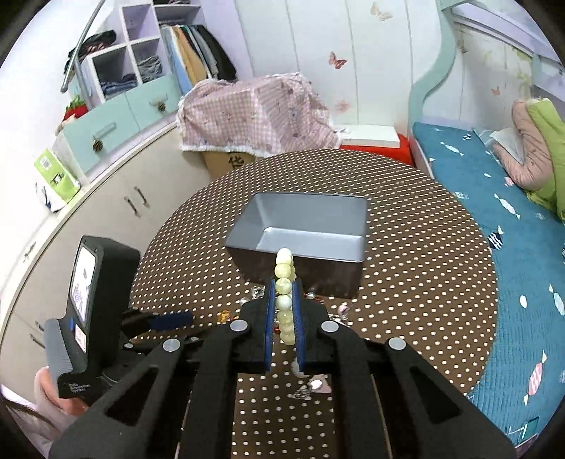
Prompt: Where in the image do you see the grey box, and how far from the camera (in m)?
Response: (x=303, y=230), 0.305 m

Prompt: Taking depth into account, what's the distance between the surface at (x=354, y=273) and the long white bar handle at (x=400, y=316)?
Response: no long white bar handle in this image

Prompt: 0.7 m: is the surface at (x=308, y=73) farther than that from the camera? Return a boolean.
Response: true

